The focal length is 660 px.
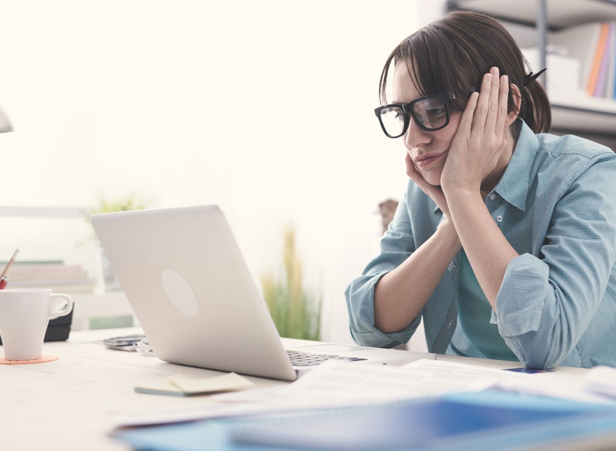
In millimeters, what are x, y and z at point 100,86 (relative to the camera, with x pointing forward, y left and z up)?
(2680, 840, 560)

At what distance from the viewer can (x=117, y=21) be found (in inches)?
106

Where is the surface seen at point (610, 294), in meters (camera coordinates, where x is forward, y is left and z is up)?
(1.22, -0.56, -0.13)

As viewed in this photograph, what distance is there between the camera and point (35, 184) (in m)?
2.54

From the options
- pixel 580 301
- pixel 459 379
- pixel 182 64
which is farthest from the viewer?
pixel 182 64

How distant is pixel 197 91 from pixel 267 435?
231 cm

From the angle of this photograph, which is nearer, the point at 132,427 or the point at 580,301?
the point at 132,427

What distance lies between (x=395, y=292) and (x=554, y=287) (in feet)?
1.04

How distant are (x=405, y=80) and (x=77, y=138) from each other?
5.83 ft

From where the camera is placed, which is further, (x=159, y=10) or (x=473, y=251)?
(x=159, y=10)

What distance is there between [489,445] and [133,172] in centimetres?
251

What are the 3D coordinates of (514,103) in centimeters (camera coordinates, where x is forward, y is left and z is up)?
(130, -41, 24)

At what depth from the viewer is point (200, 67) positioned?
2.62 m

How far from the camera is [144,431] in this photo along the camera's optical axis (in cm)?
50

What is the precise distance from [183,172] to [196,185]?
0.07 meters

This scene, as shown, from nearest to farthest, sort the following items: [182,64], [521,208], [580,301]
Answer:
[580,301], [521,208], [182,64]

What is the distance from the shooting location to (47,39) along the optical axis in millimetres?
2568

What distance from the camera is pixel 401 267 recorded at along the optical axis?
126 centimetres

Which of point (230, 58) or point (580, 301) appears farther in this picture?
point (230, 58)

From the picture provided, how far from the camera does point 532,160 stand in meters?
1.27

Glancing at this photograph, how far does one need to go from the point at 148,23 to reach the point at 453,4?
128 centimetres

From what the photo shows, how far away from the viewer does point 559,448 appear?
446 mm

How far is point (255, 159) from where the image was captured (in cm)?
271
